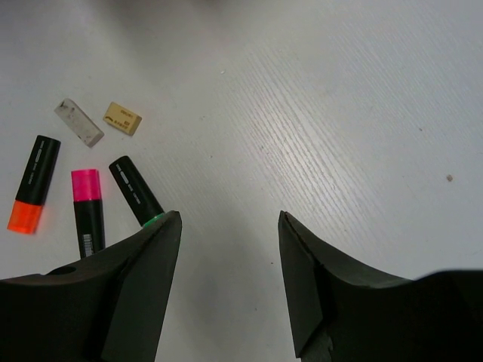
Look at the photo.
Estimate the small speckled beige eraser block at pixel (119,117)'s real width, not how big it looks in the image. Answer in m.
I'd say 0.023 m.
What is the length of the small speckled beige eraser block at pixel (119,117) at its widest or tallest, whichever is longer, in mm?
It comes to about 35 mm.
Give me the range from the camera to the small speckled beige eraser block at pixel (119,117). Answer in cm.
Close to 30.4 cm.
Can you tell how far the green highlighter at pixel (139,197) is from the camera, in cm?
It's 29.7 cm away.
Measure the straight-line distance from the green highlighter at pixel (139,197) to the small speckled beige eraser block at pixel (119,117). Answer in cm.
Approximately 8.7 cm.
